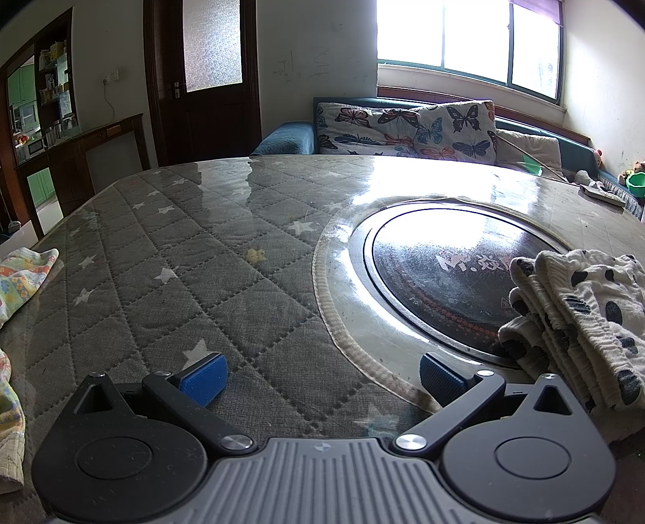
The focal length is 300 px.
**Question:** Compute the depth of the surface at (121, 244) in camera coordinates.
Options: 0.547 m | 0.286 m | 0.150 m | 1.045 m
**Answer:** 0.286 m

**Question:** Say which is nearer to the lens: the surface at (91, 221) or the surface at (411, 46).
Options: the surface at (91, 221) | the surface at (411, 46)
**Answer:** the surface at (91, 221)

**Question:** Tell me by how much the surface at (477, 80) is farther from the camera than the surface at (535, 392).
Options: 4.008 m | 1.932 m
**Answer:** 1.932 m

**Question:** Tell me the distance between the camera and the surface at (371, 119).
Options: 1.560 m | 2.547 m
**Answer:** 1.560 m

